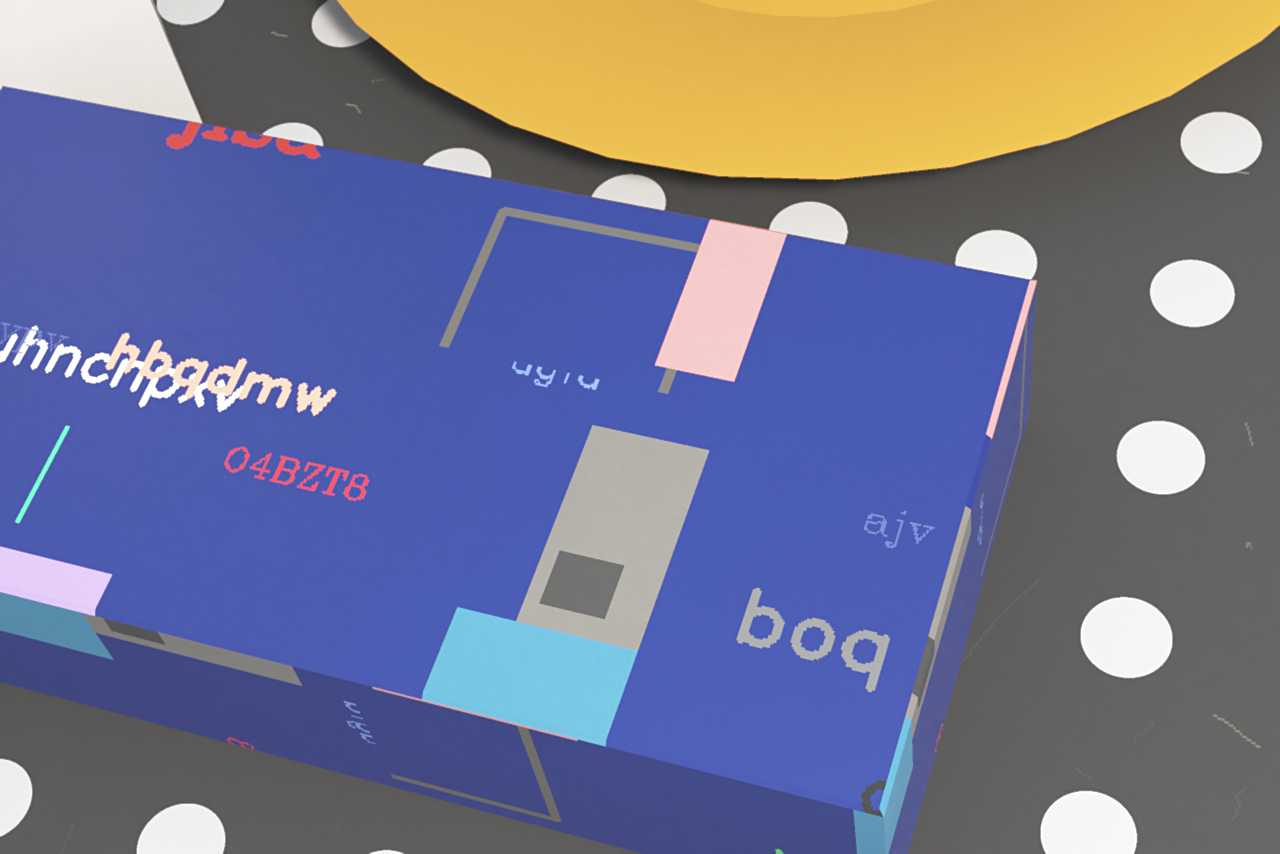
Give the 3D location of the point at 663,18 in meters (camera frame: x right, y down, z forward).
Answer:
(0.004, -0.075, 0.410)

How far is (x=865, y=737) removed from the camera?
29.5 cm

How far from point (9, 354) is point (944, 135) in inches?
6.15

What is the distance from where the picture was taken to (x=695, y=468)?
1.050ft

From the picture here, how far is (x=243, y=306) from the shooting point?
0.345 meters

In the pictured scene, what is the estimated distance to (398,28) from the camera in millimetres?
404

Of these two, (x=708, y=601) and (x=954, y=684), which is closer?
(x=708, y=601)

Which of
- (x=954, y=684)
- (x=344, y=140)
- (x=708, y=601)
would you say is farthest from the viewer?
(x=344, y=140)

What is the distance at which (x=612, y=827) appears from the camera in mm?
325

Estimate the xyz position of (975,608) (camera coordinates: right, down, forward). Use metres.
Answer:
(0.052, 0.028, 0.345)

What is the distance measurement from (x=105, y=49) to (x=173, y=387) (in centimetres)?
8.0

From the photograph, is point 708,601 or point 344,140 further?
point 344,140

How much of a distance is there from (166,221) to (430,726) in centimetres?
9.7

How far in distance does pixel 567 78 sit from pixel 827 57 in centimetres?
4.6

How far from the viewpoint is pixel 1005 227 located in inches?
15.15

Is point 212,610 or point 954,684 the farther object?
point 954,684

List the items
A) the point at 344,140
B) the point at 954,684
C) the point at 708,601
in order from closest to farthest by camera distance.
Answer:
the point at 708,601 → the point at 954,684 → the point at 344,140

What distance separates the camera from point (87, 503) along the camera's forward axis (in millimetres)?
329

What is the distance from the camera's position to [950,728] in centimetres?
33.6

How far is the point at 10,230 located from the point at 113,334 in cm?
2.9

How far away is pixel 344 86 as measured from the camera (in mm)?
420

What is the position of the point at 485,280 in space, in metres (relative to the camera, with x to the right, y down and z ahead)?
(-0.024, -0.022, 0.342)

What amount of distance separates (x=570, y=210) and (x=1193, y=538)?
109 millimetres
